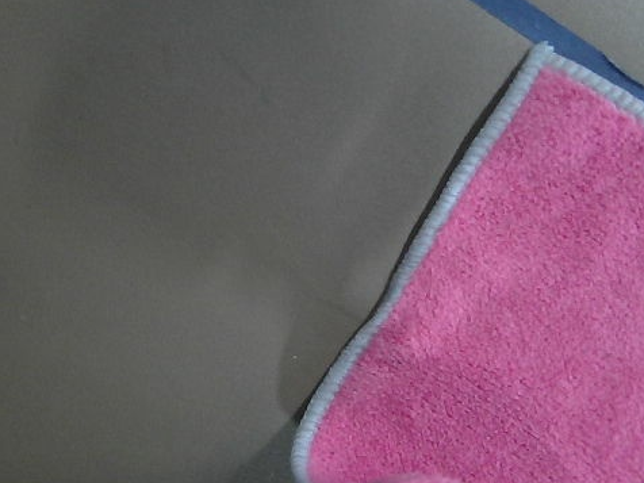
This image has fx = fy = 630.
- Guess how far point <506, 163> is from the lens.
- 20.7 centimetres
- Please estimate how far point <29, 111> lies from point <58, 319>.
- 6.9 centimetres
- Report the depth value at point <85, 177>.
- 20.8 centimetres
- How far off is point <213, 7> from whoever took this picture?
- 20.2 centimetres
